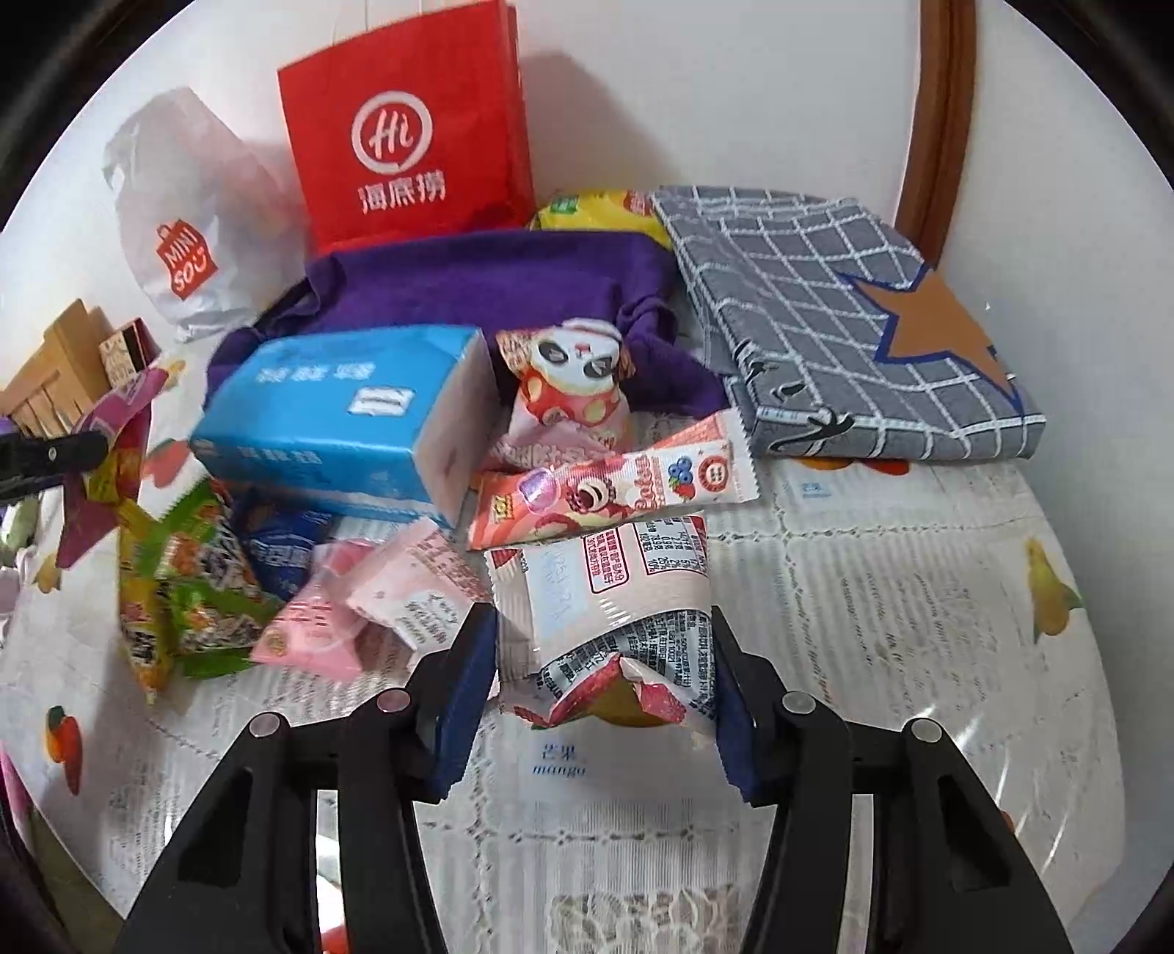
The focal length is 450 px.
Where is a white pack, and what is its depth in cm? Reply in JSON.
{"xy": [615, 624], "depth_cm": 9.8}
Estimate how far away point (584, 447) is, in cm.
18.9
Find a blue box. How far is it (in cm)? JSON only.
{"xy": [345, 419], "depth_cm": 16.1}
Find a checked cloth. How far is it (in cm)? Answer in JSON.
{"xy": [844, 309], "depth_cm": 29.0}
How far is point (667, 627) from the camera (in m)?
0.10
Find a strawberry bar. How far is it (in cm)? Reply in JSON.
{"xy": [615, 483], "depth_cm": 17.9}
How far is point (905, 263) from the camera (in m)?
0.31
